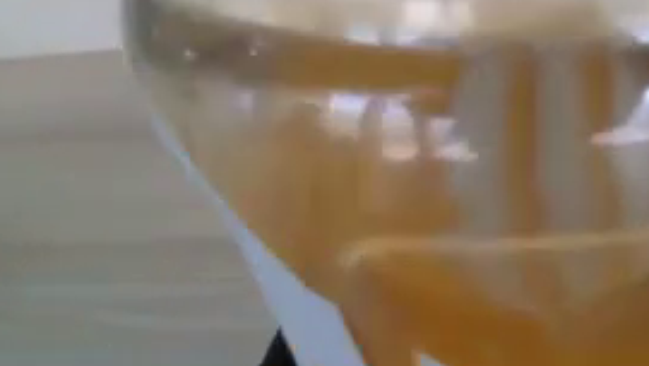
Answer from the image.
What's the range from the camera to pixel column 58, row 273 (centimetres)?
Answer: about 32.7 centimetres
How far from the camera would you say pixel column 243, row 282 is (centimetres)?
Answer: about 29.2 centimetres
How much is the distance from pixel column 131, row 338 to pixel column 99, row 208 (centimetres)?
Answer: about 10.1 centimetres
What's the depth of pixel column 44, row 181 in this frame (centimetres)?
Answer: about 40.1 centimetres
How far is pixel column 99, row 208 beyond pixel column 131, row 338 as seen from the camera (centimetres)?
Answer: about 8.6 centimetres
